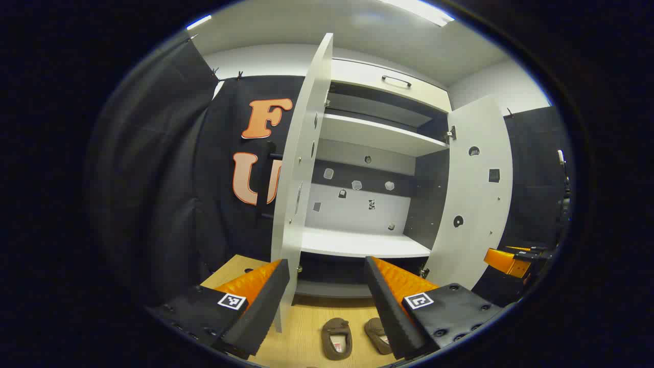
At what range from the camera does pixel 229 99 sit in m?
0.864

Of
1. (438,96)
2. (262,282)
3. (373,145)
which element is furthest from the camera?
(373,145)

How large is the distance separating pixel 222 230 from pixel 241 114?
885 millimetres

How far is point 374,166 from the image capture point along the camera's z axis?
0.810 meters

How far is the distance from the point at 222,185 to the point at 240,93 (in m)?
0.757

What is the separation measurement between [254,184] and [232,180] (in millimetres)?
159

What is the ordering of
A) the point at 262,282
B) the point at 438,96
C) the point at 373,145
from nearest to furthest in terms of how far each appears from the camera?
the point at 262,282 → the point at 438,96 → the point at 373,145

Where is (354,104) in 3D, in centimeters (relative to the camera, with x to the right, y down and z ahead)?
(12.7, -43.1, 67.6)

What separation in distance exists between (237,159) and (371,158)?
78.2 centimetres

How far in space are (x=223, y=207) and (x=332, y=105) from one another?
3.085 ft

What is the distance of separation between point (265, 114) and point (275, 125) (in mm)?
117

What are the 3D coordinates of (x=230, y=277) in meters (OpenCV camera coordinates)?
(-0.407, 0.439, 0.487)

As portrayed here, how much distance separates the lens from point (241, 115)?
884 mm

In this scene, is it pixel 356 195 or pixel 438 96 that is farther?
pixel 356 195

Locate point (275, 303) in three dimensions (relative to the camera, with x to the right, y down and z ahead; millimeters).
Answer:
(-39, 102, 87)

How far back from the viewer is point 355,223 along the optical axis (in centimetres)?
80.4

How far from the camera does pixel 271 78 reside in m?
0.897

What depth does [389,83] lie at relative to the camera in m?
0.490

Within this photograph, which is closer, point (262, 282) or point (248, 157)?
point (262, 282)

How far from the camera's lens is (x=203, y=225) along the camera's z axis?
818 millimetres

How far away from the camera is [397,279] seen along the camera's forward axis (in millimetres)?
93

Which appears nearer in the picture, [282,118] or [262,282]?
[262,282]

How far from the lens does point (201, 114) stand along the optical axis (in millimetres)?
769
